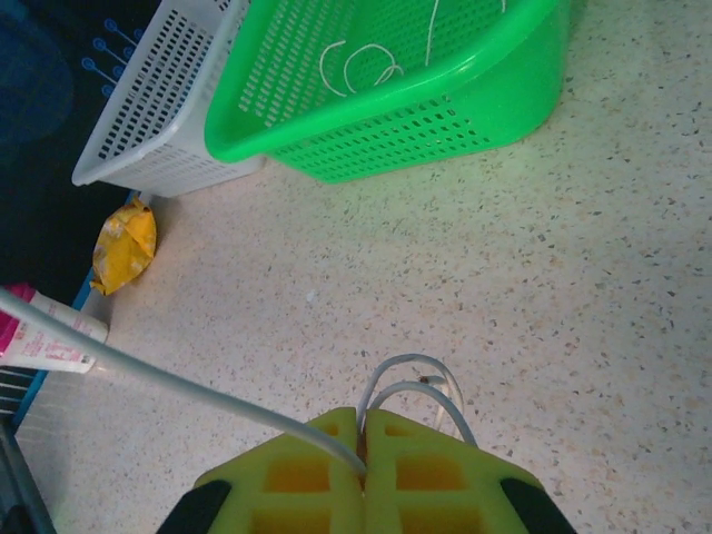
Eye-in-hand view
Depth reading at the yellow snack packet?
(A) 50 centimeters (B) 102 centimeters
(A)
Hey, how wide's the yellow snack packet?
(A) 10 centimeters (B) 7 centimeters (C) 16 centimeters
(B)
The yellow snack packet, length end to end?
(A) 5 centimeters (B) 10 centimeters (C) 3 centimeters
(B)
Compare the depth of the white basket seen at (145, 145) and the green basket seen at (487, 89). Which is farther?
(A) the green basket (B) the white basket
(B)
